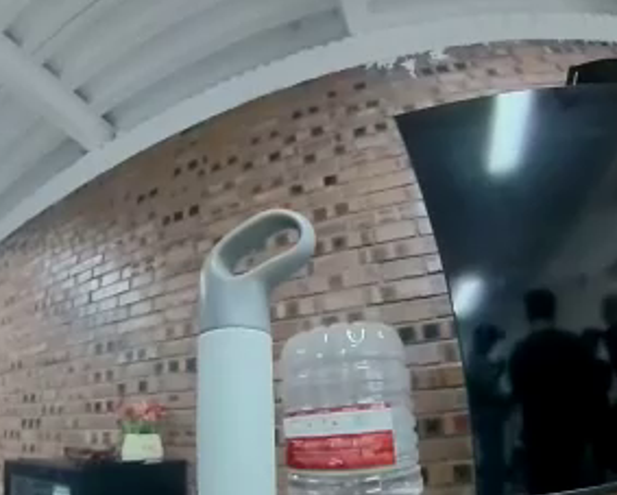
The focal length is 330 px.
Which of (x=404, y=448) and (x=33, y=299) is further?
(x=33, y=299)

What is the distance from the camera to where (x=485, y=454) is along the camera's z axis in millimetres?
395

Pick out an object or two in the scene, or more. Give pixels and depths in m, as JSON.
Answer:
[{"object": "white broom handle", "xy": [238, 435], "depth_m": 0.071}]

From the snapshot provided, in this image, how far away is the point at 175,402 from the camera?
0.94 meters

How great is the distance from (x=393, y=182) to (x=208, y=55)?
130.0 centimetres

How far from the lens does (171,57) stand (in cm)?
169.4

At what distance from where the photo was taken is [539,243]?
1.693 ft

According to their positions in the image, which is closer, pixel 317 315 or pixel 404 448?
pixel 404 448

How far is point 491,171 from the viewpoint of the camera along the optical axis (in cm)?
59.8

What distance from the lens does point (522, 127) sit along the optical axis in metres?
0.62

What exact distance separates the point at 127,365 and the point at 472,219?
1175 millimetres

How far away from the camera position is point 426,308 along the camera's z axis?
906 mm

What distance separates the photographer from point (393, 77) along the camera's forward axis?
1.37 metres

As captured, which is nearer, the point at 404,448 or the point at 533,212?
the point at 404,448

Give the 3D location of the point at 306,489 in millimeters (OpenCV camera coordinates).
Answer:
(11, 398, 454)

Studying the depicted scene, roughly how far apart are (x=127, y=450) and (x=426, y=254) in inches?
43.12

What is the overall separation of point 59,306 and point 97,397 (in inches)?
22.72

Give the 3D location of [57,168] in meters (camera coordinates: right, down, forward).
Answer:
(-1.741, -0.682, 2.036)
